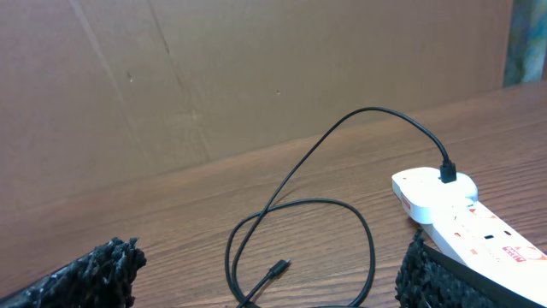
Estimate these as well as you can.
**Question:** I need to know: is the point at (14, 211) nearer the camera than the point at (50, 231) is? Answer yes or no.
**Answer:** No.

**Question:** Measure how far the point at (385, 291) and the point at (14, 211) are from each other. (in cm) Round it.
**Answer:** Approximately 88 cm.

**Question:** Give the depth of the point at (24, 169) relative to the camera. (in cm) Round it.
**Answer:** Approximately 66 cm.

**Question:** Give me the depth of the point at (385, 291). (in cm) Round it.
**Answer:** Approximately 27 cm.

